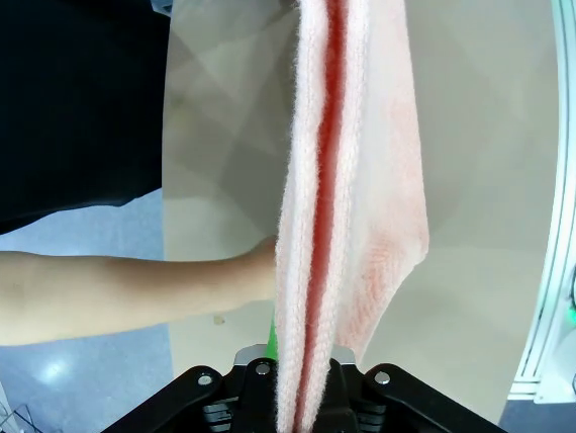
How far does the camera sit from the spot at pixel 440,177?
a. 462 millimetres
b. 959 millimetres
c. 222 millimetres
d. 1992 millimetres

a

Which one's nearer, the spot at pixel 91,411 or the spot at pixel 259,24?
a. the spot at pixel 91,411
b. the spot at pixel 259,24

b

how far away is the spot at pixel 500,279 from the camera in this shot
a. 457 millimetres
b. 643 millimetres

a

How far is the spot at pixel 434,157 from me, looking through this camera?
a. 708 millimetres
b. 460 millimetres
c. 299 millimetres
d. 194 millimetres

b

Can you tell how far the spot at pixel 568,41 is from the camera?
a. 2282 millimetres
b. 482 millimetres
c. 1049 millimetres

b

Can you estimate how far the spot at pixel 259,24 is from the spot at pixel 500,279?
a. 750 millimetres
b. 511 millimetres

b

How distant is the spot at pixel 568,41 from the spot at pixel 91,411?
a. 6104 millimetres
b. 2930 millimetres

b

